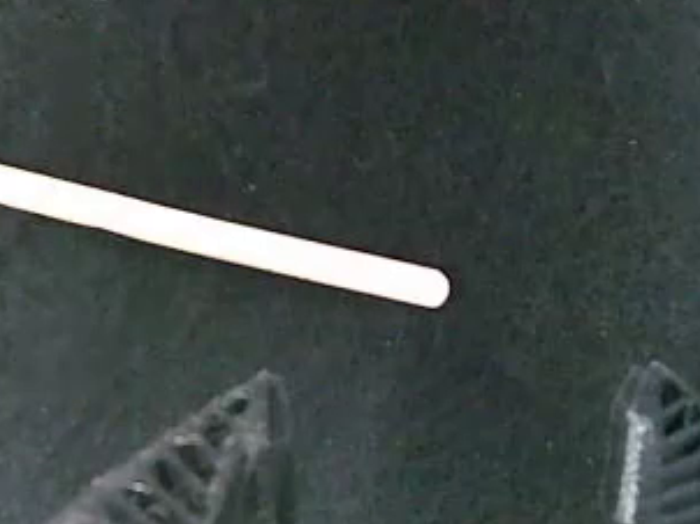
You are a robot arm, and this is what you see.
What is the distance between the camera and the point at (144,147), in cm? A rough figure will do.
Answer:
I'd estimate 16 centimetres.
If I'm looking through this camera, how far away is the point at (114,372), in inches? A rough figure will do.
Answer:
I'd say 6 inches.
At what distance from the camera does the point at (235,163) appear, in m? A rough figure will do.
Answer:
It's about 0.16 metres away.
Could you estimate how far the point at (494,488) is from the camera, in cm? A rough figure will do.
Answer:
Roughly 15 centimetres from the viewpoint.
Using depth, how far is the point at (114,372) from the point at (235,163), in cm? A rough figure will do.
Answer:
Around 4 centimetres, point to point.
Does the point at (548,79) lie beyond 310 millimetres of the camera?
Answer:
no
